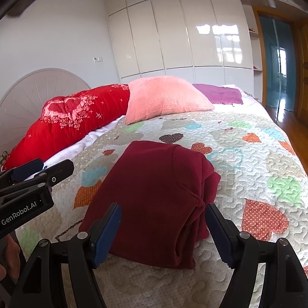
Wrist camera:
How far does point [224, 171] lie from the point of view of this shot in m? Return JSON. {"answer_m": 0.293}
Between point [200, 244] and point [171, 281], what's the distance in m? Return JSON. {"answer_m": 0.067}
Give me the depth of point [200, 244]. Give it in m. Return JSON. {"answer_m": 0.172}
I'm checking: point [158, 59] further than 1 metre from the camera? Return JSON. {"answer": true}
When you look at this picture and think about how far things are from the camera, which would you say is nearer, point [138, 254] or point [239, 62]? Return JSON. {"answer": "point [138, 254]"}
